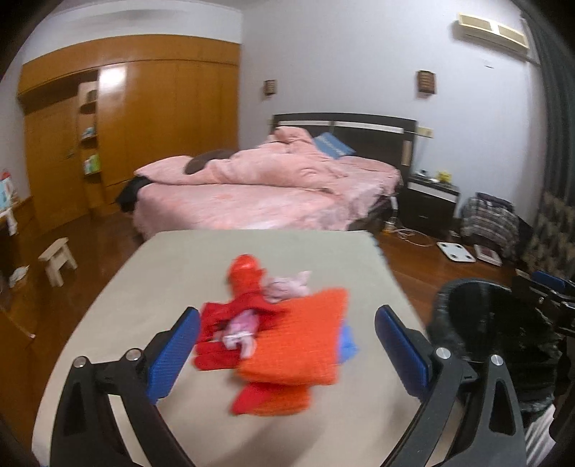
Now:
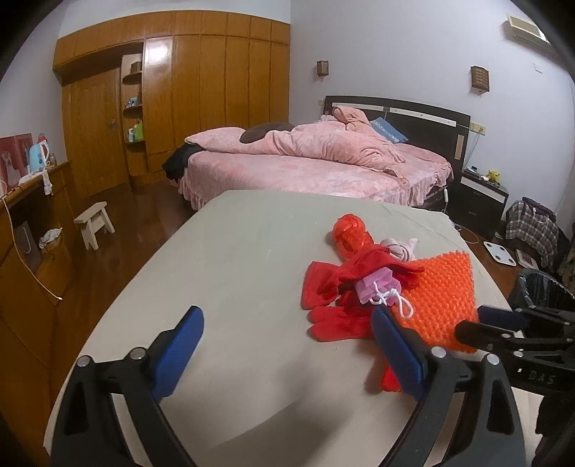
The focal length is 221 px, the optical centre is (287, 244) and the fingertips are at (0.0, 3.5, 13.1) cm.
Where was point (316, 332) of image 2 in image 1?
[197, 362]
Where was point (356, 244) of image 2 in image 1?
[244, 283]
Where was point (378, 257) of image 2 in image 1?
[248, 300]
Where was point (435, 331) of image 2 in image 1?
[274, 370]
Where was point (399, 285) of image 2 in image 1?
[255, 327]
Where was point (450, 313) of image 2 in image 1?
[299, 350]
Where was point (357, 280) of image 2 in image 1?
[227, 321]
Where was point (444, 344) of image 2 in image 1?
[282, 378]
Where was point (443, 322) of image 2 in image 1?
[288, 359]
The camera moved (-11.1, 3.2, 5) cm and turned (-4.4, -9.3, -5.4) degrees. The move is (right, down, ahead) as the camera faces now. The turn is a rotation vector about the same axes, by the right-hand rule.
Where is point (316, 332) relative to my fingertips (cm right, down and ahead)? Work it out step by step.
Match in image 1: (197, 362)
Lens distortion: too large to triangulate
Estimated depth ≈ 19.8 cm
Right of the camera ≈ 2.7 cm
Down from the camera ≈ 8.3 cm
From the fingertips = (right, down, depth) − fingertips = (2.7, 8.3, 19.8) − (0.0, 3.5, 13.1) = (2.7, 4.8, 6.7) cm
Between the fingers? no
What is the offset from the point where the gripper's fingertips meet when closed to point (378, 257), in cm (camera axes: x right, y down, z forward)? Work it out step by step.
Match in image 1: (248, 300)
Lens distortion: too large to triangulate
Estimated depth ≈ 22.4 cm
Right of the camera ≈ 9.9 cm
Down from the camera ≈ 1.3 cm
From the fingertips = (right, down, depth) − fingertips = (9.9, 1.3, 22.4) − (0.0, 3.5, 13.1) = (9.9, -2.2, 9.3) cm
Between the fingers? no
